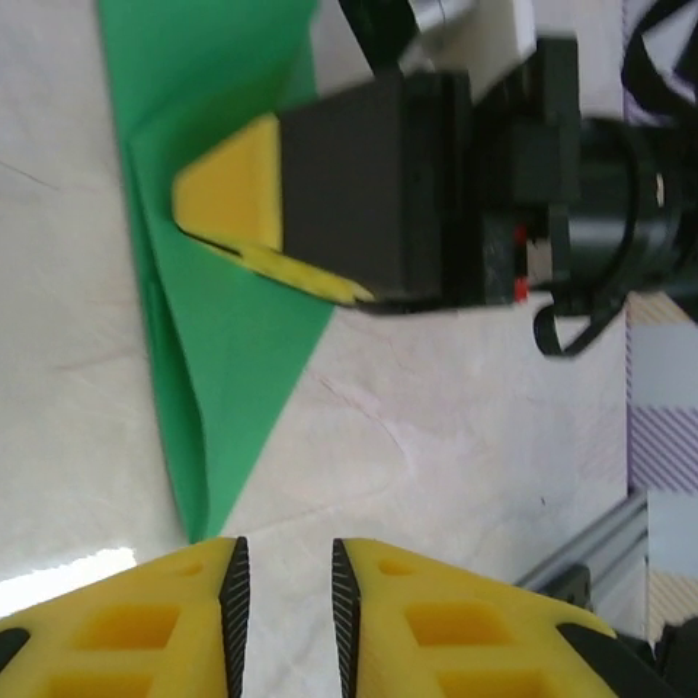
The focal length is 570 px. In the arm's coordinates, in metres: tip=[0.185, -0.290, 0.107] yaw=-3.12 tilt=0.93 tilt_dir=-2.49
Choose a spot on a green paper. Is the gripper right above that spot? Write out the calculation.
Green paper: pixel (198, 66)
Going straight down, the gripper lands at: (42, 490)
Error right in the picture ≈ 0.049 m
Error up in the picture ≈ 0.134 m
Picture right, in the arm's axes = (cos(yaw), sin(yaw)) = (cos(-3.12), sin(-3.12)) = (-1.000, -0.022)
Picture up, in the arm's axes = (-sin(yaw), cos(yaw)) = (0.022, -1.000)
Move = error right × picture right + error up × picture up = 0.049 × (-1.000, -0.022) + 0.134 × (0.022, -1.000) = (-0.046, -0.135) m
Target = tip + move = (0.185, -0.290) + (-0.046, -0.135) = (0.139, -0.425) m
Distance to move = √((-0.046)² + (-0.135)²) = 0.143 m
Lined up (within 0.02 m)? 0.143 ≥ 0.02, so no
